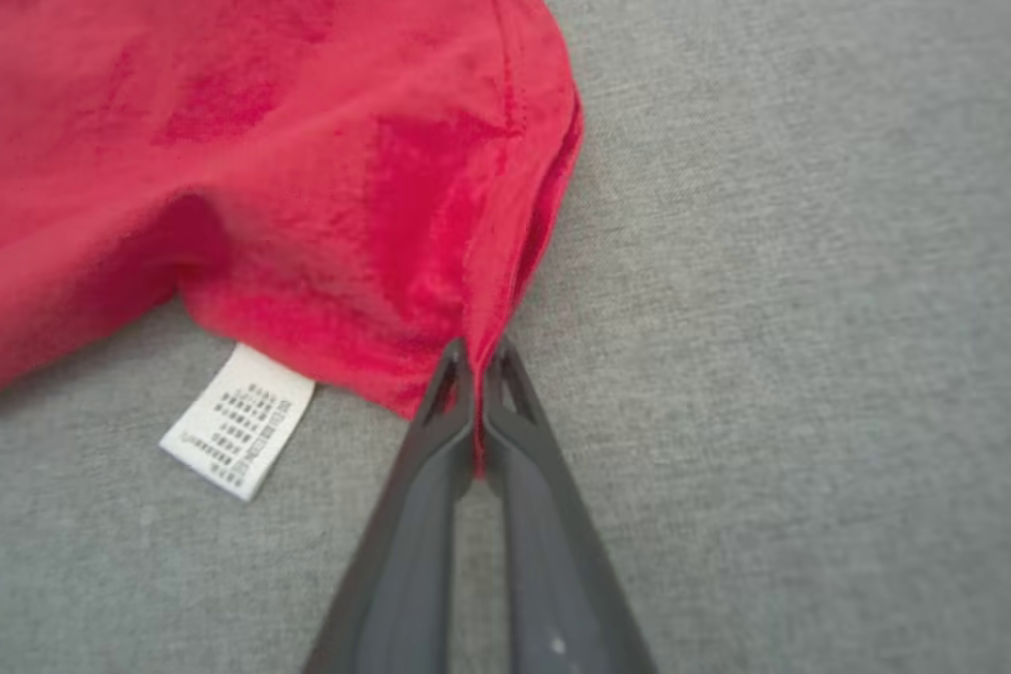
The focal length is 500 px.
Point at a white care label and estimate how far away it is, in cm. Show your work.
Pixel: (238, 420)
Endpoints: (202, 476), (274, 361)
Span in pixels = sqrt((274 - 202)^2 + (476 - 361)^2) = 136 px
Real span ≈ 2.9 cm
Depth = focal length * real span / span in pixels = 500 * 2.9 / 136 = 10.7 cm
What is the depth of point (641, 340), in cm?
10.2
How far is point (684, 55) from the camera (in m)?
0.135
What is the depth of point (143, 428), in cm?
11.8
